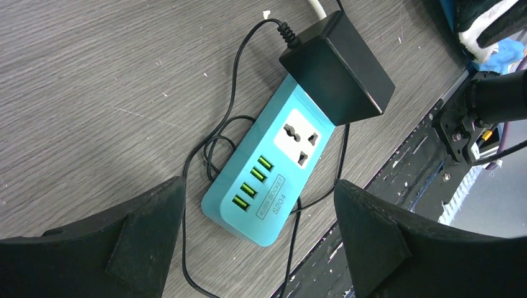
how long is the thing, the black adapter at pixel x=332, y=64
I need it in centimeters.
7
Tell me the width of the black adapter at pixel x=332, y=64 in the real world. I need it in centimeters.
5
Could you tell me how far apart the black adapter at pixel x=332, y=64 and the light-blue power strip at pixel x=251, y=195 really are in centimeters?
10
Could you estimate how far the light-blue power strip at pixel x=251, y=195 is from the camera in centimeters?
17
